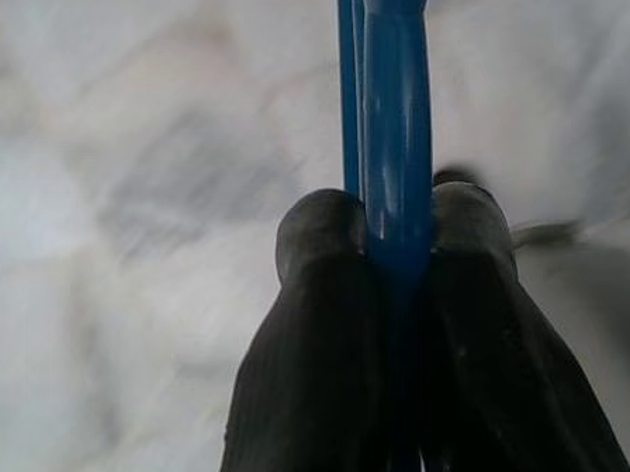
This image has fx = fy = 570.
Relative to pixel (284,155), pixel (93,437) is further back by 4.7 inches.
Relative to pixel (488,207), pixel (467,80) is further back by 18.6 inches.
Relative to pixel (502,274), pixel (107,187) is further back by 23.5 inches.
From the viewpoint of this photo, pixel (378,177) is 2.8 inches away.
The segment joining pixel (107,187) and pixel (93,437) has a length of 12.6 inches.
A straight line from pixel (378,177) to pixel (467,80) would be 21.0 inches long.
